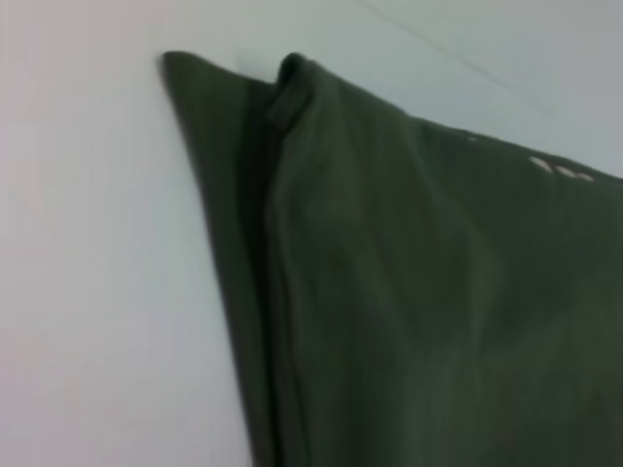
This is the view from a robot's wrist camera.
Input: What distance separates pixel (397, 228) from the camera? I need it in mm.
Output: 283 mm
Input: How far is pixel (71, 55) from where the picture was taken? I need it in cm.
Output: 23.6 cm
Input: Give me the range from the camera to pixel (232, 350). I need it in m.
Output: 0.224 m
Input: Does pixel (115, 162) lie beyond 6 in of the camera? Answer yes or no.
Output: yes
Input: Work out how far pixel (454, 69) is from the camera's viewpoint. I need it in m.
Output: 0.462 m
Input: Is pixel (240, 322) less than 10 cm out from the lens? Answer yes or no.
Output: no
